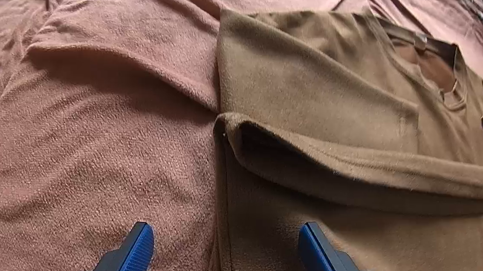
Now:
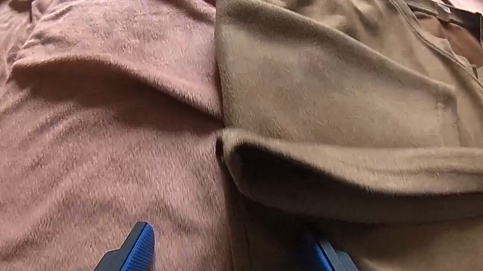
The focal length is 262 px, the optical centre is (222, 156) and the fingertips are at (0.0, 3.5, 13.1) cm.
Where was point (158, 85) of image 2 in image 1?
[167, 80]
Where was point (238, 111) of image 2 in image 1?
[233, 104]
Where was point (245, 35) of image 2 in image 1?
[242, 47]
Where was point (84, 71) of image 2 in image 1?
[100, 61]
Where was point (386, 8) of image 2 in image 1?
[366, 35]
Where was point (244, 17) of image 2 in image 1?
[242, 33]
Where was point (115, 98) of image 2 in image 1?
[128, 87]
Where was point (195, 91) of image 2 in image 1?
[198, 88]
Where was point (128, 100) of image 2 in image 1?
[139, 90]
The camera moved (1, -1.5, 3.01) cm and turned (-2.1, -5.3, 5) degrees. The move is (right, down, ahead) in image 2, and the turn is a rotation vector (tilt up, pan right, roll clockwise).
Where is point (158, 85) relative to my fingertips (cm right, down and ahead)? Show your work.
In image 1: (167, 80)
Lens distortion: small
Corrected for the turn = (167, 80) rotated by (2.1, 5.3, -5) degrees = (185, 75)
Disparity in x = 185 - 158 = 27 px
Pixels from centre = 185 - 222 = -37 px
Depth = (focal length * move right - pixels from centre * move ahead) / disparity = (262 * 1 - (-37) * 3.01) / 27 = (262 - (-111.37)) / 27 = 373.37 / 27 = 13.8 cm
Right of the camera ≈ -3.6 cm
Down from the camera ≈ -3.9 cm
Offset = (right, down, depth) - fingertips = (-3.6, -3.9, 13.8) - (0.0, 3.5, 13.1) = (-3.6, -7.4, 0.7) cm
Between the fingers? no
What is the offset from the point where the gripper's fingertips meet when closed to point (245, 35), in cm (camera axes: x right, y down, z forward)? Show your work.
In image 1: (242, 47)
Lens distortion: noticeable, but triangulation still works here
Corrected for the turn = (242, 47) rotated by (2.1, 5.3, -5) degrees = (257, 32)
Disparity in x = 257 - 245 = 12 px
Pixels from centre = 257 - 222 = 35 px
Depth = (focal length * move right - pixels from centre * move ahead) / disparity = (262 * 1 - 35 * 3.01) / 12 = (262 - 105.35) / 12 = 156.65 / 12 = 13.1 cm
Right of the camera ≈ 1.2 cm
Down from the camera ≈ -6.6 cm
Offset = (right, down, depth) - fingertips = (1.2, -6.6, 13.1) - (0.0, 3.5, 13.1) = (1.2, -10.1, 0.0) cm
Between the fingers? no
